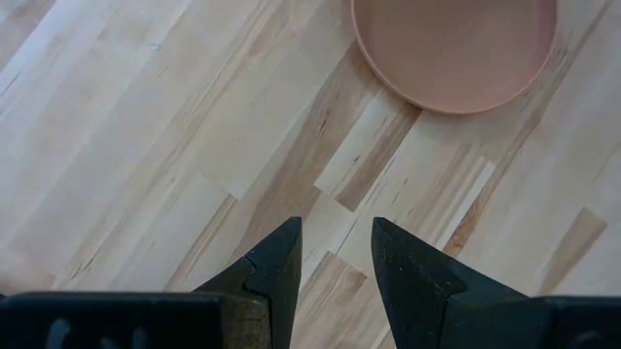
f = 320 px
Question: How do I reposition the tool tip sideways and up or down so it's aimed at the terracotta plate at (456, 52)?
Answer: Correction is 12.4 centimeters right and 6.5 centimeters up.

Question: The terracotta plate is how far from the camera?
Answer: I'd estimate 29.2 centimeters.

